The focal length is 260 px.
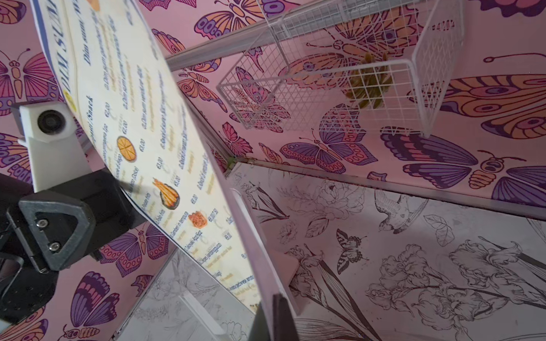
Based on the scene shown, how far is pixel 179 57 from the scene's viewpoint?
2.208 feet

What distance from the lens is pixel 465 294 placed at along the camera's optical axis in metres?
0.425

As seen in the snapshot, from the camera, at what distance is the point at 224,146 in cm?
100.8

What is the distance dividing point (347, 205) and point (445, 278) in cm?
23.8

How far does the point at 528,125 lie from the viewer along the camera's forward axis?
0.372 metres

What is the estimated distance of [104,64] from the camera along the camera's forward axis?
0.125m

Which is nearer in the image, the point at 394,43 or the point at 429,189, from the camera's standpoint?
the point at 394,43

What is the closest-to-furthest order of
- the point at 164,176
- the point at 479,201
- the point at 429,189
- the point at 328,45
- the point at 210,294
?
the point at 164,176 < the point at 328,45 < the point at 479,201 < the point at 429,189 < the point at 210,294

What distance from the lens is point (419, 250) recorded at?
0.497 metres

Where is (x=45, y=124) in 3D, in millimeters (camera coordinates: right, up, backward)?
(-212, 40, -239)

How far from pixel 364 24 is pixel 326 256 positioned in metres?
0.431

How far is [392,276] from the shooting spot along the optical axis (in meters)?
0.494

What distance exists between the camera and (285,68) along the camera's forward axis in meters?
0.540

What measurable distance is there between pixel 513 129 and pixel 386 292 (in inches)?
12.65

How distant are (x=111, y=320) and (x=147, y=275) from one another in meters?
0.149

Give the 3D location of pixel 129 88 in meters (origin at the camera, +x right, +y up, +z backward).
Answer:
(-0.069, 0.037, -0.124)

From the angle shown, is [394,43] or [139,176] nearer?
[139,176]

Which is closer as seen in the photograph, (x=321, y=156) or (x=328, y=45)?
(x=328, y=45)

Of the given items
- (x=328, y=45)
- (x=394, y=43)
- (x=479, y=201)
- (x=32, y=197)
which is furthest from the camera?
(x=479, y=201)

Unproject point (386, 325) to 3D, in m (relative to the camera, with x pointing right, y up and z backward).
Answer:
(0.196, -0.250, -0.454)

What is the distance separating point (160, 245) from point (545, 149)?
986 mm

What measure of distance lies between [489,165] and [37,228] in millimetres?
619

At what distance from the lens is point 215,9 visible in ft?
1.690
